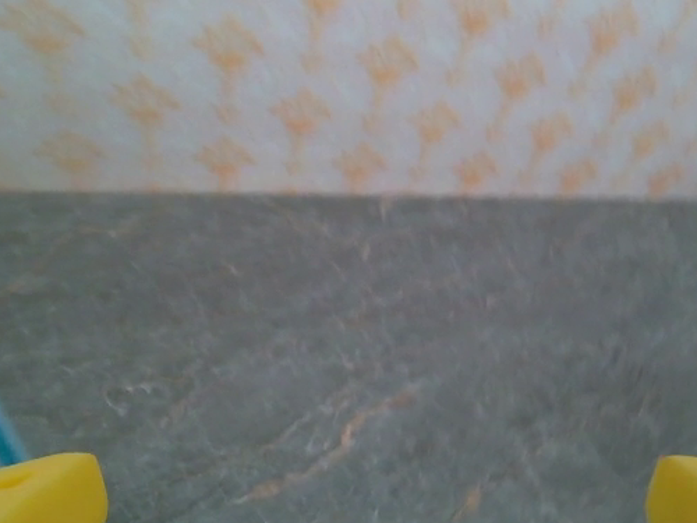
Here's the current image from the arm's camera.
Tell me which of the spot at x=211, y=102 and the spot at x=615, y=257 is more distant from the lens.
The spot at x=615, y=257.

How far is the spot at x=326, y=356 from the spot at x=179, y=306? Answer in centimetres.
13.8 cm.

Estimate the distance from the camera to the spot at x=179, y=306. Answer in centimetres.
48.8 cm.

is the spot at x=450, y=102 nearer to camera compared to the spot at x=326, y=356
No.

Taking 30 cm as the threshold, is the spot at x=442, y=388 beyond it from the camera?
Yes.

Quick check: how far is the spot at x=615, y=257 from the spot at x=450, y=102? Answer in centimetres.
28.5 cm.

Let me know the depth of the spot at x=484, y=502. Answer in centimetres.
43.1 cm.

